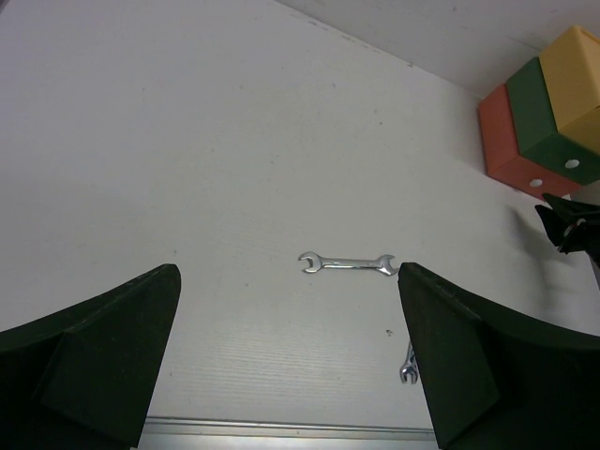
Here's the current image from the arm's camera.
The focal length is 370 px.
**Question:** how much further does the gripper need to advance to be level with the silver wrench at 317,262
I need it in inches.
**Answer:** roughly 7.6 inches

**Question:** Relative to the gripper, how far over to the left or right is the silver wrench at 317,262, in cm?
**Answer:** 2.5 centimeters to the right

